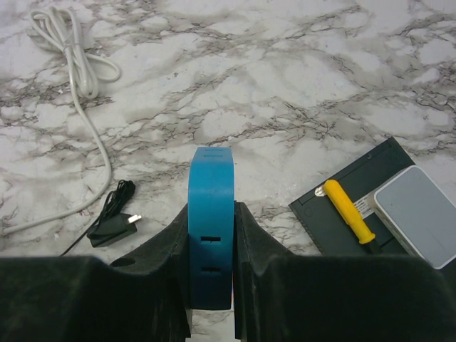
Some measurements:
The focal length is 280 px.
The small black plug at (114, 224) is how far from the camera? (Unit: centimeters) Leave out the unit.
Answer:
35.2
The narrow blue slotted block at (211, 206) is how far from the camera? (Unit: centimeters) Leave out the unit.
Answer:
9.6
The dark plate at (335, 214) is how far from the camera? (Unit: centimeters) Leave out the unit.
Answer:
34.2
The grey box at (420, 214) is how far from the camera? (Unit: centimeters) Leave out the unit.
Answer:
31.2
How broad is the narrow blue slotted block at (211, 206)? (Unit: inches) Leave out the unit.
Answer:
0.6
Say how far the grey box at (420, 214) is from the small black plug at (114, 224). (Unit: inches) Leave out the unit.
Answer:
14.3
